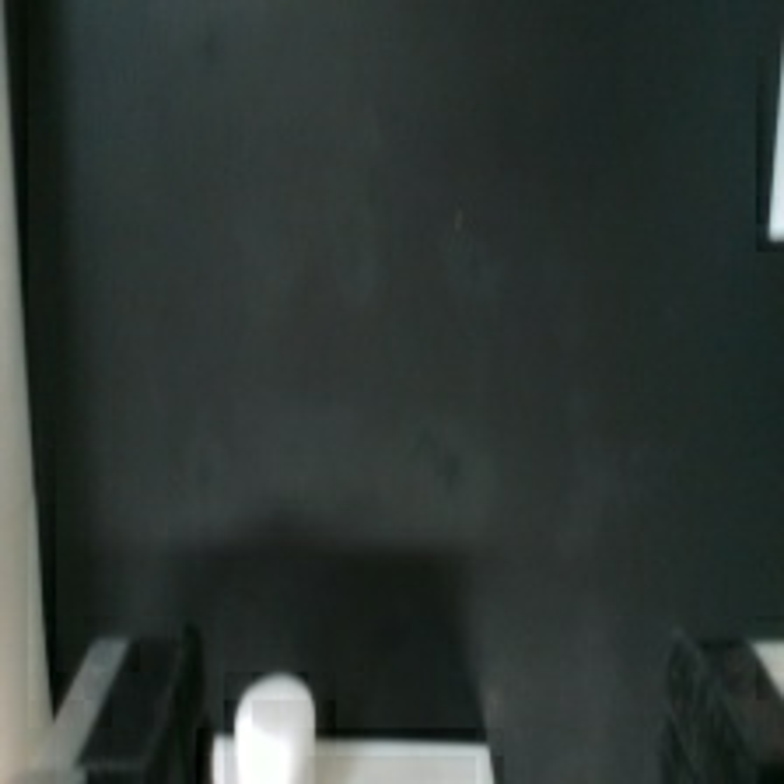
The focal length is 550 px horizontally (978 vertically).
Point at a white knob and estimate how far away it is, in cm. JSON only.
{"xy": [274, 715], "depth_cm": 13.3}
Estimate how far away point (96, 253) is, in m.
0.14
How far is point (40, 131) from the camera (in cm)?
14.1
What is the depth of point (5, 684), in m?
0.14
